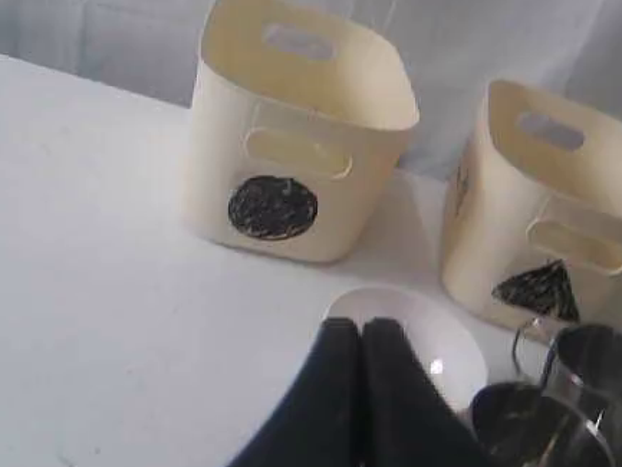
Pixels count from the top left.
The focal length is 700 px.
Report the depth value at point column 529, row 203. (in centimetres)
About 51.8 centimeters
What's the distance from my viewpoint to point column 203, row 7? (in centimetres)
About 76.8 centimeters
What's the camera depth reading for point column 615, row 290? (in centimetres)
About 54.4 centimeters
Of point column 443, row 262 and point column 155, row 316, which is a longer way from the camera?
Point column 443, row 262
